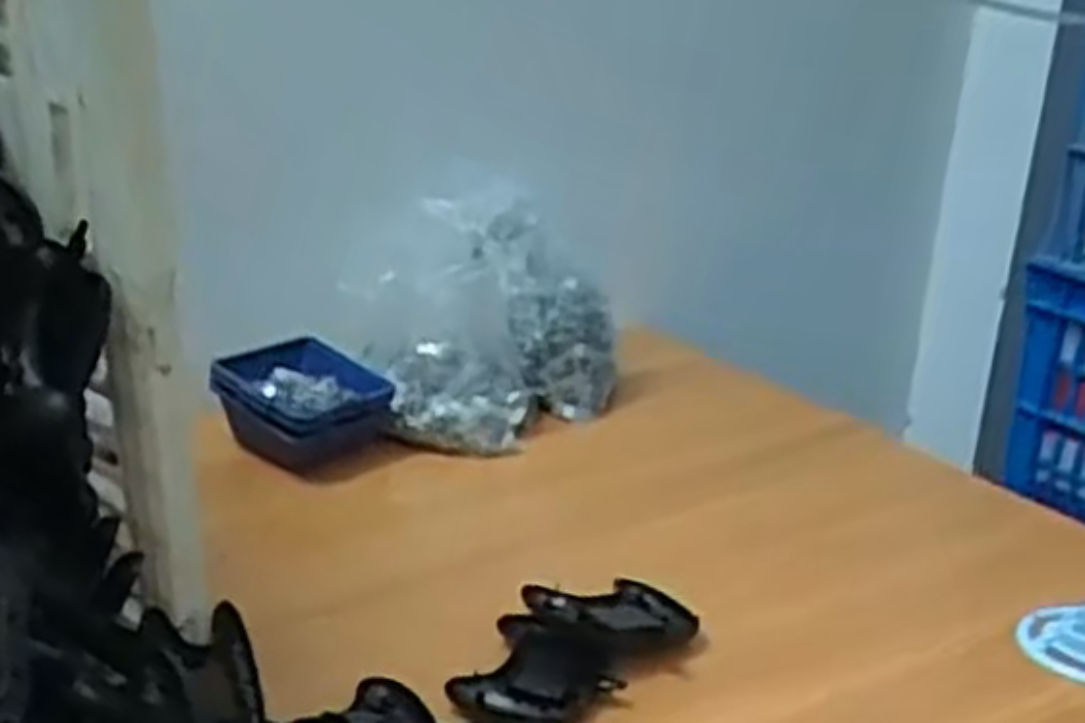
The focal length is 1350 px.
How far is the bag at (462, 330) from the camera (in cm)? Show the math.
Edge pixels: (462, 172), (580, 422)
Actual size ≈ 27.3 cm
Apparent size = √((580 - 462)² + (422 - 172)²) = 276 px
Depth = focal length · actual size / apparent size = 1350 · 27.3 / 276 = 133.5 cm
